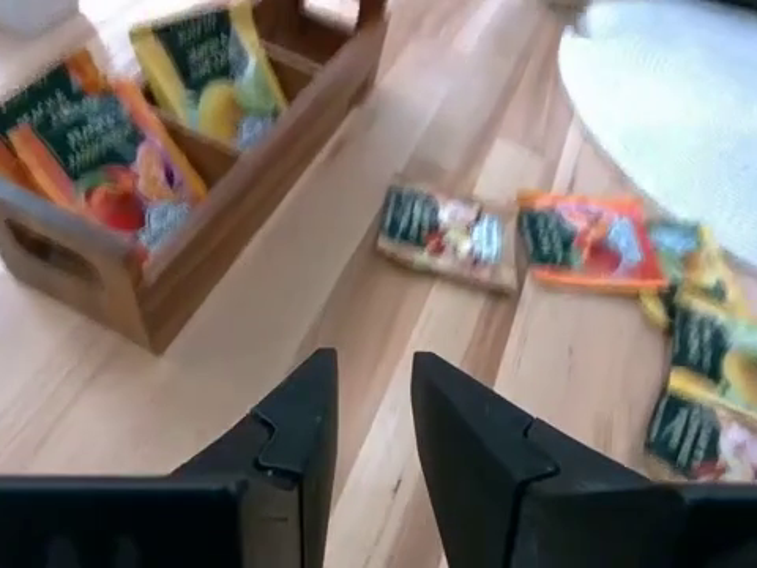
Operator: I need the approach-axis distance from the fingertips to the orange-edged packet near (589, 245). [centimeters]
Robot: 18.8
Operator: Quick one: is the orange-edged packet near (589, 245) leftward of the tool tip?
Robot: no
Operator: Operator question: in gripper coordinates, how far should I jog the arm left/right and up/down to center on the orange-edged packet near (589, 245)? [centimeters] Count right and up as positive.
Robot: [13.3, -2.1]
